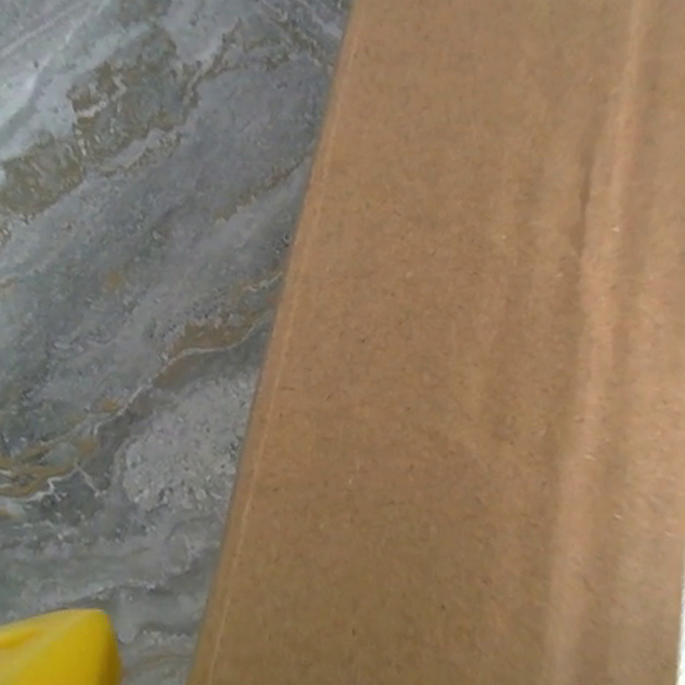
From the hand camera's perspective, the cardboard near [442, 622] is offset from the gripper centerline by 1.5 centimetres up.
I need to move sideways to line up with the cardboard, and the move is 0.3 centimetres to the right.
